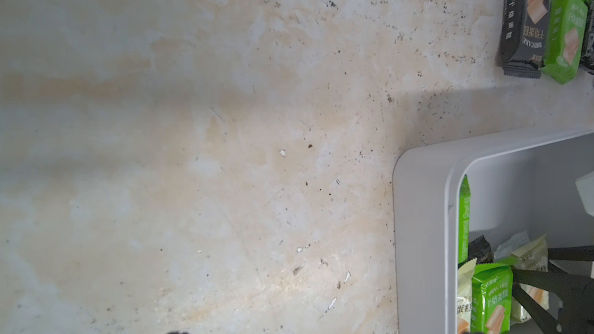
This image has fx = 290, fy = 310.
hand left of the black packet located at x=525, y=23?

yes

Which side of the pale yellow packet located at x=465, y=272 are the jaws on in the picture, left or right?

left

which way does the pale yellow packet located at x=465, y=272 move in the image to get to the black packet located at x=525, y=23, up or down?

up

